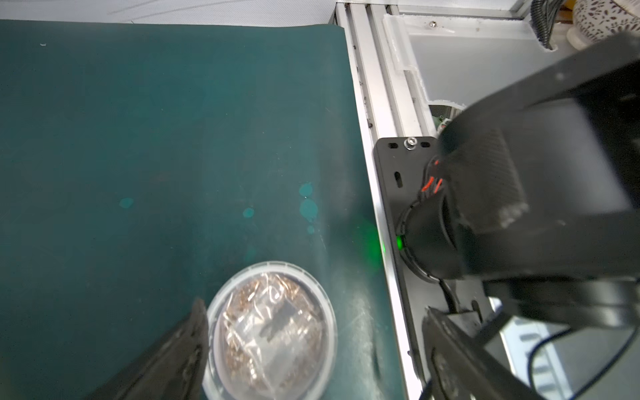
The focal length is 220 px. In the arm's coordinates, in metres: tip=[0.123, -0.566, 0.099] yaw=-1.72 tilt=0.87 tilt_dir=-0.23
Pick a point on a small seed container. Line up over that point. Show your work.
Small seed container: pixel (273, 332)
Going straight down, the gripper lands at: (311, 315)
Error right in the picture: about -0.019 m
Error up in the picture: about -0.008 m
Picture right, in the arm's axes = (cos(yaw), sin(yaw)) = (cos(-1.72), sin(-1.72)) = (-0.149, -0.989)
Picture up, in the arm's axes = (-sin(yaw), cos(yaw)) = (0.989, -0.149)
Move = error right * picture right + error up * picture up = -0.019 * (-0.149, -0.989) + (-0.008) * (0.989, -0.149) = (-0.005, 0.020) m
New position = tip + move = (0.123, -0.566) + (-0.005, 0.020) = (0.118, -0.546) m
Distance to move = sqrt((-0.005)^2 + 0.020^2) = 0.021 m
Lined up before moving (within 0.02 m)? 0.021 >= 0.02, so no
